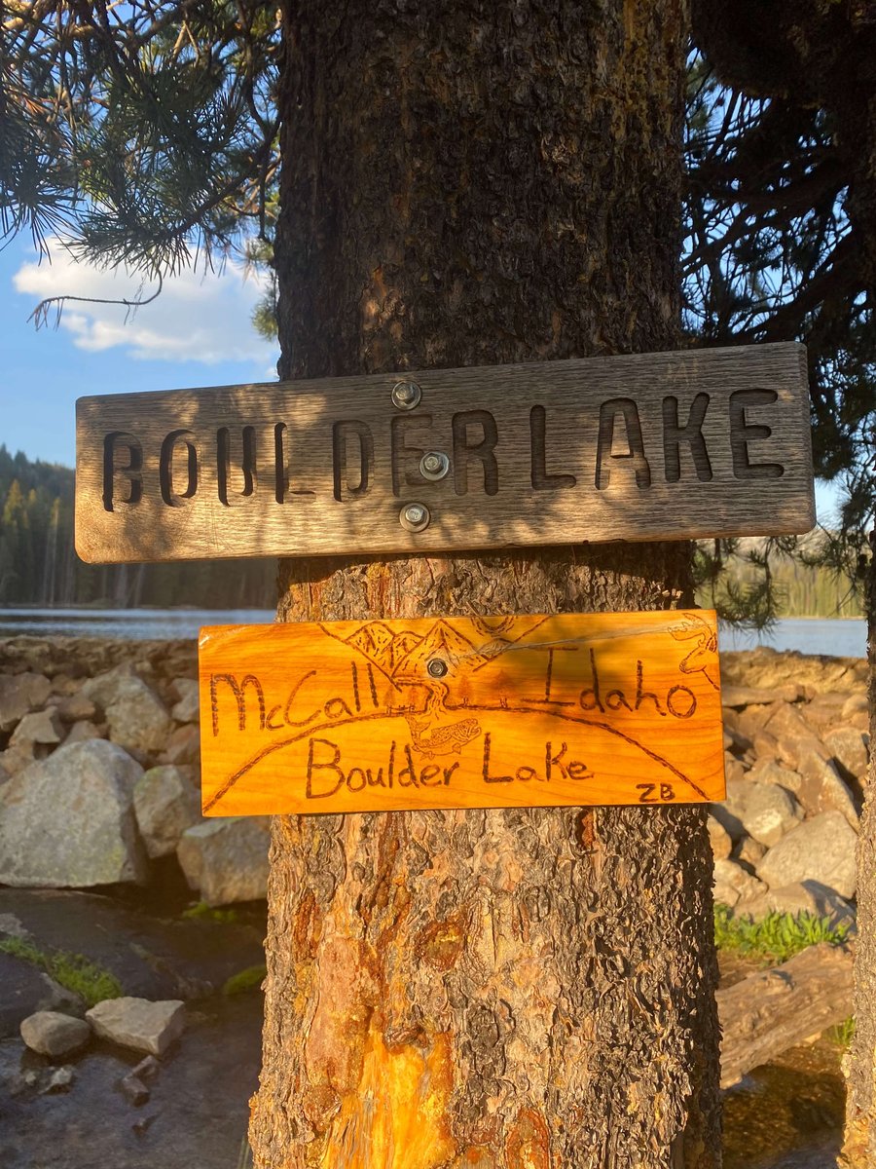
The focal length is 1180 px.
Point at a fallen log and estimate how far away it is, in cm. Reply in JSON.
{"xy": [783, 1007], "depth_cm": 414.6}
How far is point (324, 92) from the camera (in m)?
2.13
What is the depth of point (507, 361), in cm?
203.0
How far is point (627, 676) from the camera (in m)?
2.00
